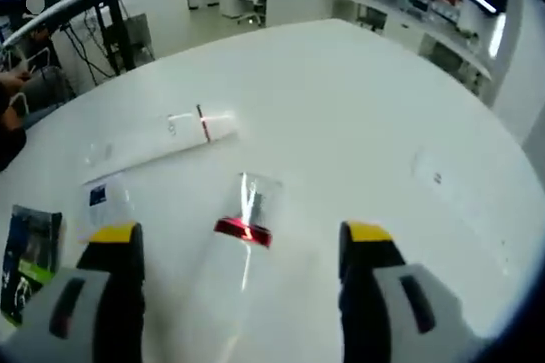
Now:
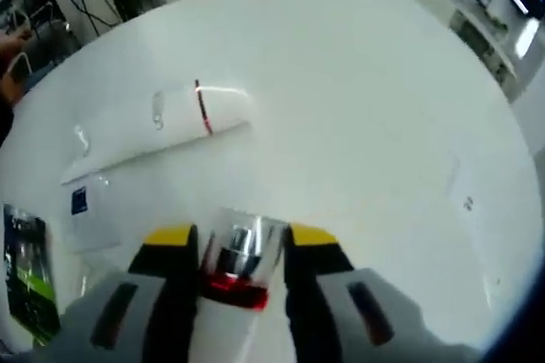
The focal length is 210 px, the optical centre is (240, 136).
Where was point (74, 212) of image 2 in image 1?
[92, 204]
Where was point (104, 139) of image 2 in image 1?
[122, 149]
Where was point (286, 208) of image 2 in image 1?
[270, 187]
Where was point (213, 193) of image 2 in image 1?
[213, 180]
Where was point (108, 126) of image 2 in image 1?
[125, 140]
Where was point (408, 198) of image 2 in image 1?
[374, 176]
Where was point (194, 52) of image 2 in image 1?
[192, 89]
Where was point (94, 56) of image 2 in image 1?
[107, 92]
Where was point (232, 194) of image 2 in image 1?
[227, 179]
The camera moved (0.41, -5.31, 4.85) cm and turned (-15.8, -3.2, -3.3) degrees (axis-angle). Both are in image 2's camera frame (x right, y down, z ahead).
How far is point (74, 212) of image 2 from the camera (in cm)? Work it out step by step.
In image 1: (92, 204)
Lens distortion: too large to triangulate
Depth by eye ~ 13.0 cm
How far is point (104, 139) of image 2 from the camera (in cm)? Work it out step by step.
In image 1: (122, 149)
Lens distortion: too large to triangulate
Depth by eye ~ 16.1 cm
